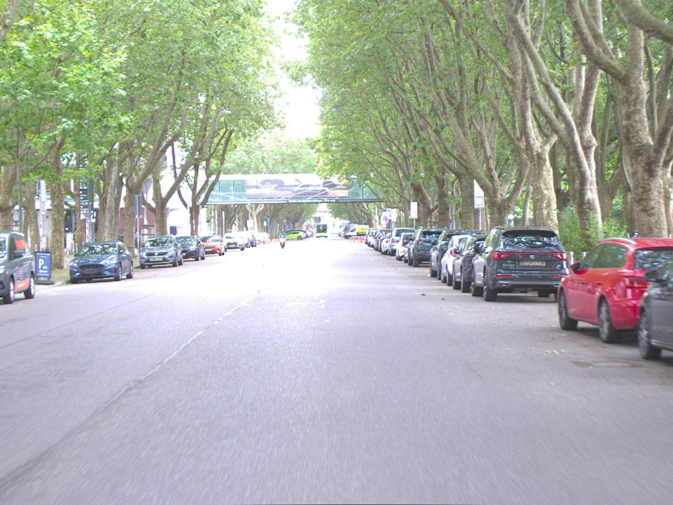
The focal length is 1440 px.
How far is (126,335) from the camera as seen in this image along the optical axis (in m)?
21.8

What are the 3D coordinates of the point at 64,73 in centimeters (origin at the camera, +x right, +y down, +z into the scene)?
(-1036, -678, 5500)

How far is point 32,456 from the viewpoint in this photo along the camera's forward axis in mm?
9848

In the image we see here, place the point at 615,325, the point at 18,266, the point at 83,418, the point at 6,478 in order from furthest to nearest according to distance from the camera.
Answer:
the point at 18,266, the point at 615,325, the point at 83,418, the point at 6,478

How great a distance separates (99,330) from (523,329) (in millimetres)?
6732

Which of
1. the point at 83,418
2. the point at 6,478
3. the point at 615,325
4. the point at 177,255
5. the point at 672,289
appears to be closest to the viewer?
the point at 6,478

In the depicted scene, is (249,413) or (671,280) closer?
(249,413)

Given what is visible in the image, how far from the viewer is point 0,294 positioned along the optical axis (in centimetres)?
3361

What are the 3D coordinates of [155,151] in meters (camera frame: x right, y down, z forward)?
(-9.95, -5.49, 79.12)

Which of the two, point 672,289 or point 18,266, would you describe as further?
point 18,266

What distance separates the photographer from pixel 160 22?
61.0 m

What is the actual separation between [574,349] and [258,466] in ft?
33.1

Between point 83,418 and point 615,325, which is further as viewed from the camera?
point 615,325

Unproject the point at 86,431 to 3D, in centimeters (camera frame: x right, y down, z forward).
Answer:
(-196, 139, 1132)

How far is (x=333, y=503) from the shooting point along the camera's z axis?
8.08 meters

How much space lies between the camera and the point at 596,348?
1871cm

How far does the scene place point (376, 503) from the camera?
26.5 ft

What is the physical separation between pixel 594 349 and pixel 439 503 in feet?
36.2

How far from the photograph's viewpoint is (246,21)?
251 feet

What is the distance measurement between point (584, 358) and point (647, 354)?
1.18 m

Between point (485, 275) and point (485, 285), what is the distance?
44 centimetres

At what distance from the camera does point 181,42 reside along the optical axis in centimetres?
7069

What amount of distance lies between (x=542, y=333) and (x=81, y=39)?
111ft
